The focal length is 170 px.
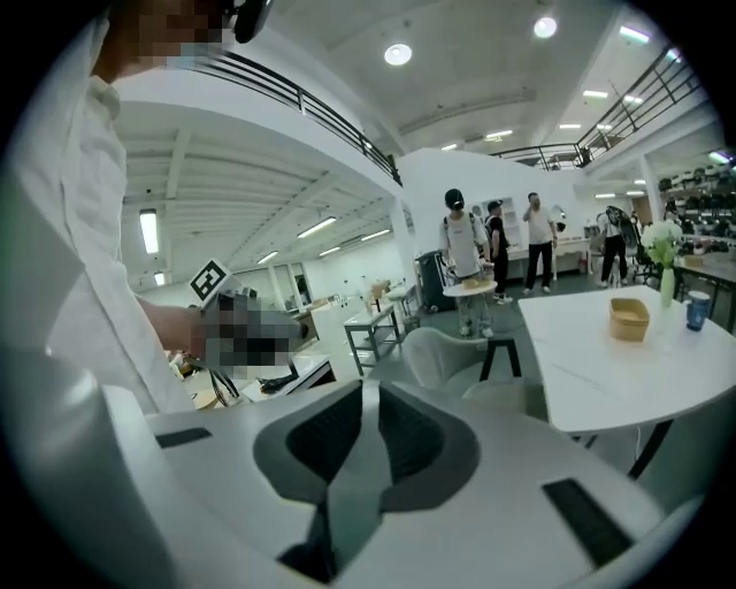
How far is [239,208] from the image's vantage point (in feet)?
7.41

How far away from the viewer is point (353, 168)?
1.97m

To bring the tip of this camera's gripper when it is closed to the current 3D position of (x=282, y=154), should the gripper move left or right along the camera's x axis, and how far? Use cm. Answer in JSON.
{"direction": "left", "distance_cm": 102.5}

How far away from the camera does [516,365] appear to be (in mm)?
609

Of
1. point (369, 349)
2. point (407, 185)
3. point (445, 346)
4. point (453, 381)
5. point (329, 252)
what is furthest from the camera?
point (329, 252)

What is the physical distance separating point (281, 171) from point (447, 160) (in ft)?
11.72

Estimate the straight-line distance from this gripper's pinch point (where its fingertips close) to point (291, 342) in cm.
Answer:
15.2

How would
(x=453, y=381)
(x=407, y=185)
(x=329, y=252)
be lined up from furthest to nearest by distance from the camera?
(x=329, y=252), (x=407, y=185), (x=453, y=381)

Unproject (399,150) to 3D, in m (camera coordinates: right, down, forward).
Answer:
(1.014, -5.124, 5.058)

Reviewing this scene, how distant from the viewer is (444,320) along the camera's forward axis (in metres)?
2.58

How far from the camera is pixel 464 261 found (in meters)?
1.75

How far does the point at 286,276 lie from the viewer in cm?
536.9

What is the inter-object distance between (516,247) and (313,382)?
4.30 meters

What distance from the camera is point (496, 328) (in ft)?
6.03

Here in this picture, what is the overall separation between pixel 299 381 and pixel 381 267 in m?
4.67

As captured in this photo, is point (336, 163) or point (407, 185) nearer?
point (336, 163)

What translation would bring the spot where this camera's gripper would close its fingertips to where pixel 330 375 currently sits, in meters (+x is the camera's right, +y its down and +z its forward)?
(-0.321, 0.607, 1.211)

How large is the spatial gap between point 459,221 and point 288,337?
1.93 meters

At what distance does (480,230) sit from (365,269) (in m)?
4.20

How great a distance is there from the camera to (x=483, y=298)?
1.77 meters

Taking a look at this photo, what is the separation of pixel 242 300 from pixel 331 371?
1269mm

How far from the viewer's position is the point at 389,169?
12.626ft

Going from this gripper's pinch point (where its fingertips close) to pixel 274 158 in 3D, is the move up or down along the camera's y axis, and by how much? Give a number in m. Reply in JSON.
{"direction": "up", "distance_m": 1.651}

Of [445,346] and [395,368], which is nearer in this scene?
[445,346]

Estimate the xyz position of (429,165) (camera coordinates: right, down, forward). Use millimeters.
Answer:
(1385, -3069, 3431)

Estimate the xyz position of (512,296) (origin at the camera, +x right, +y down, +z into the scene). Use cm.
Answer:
(250.5, 2.8, 257.8)

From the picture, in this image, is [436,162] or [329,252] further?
[329,252]
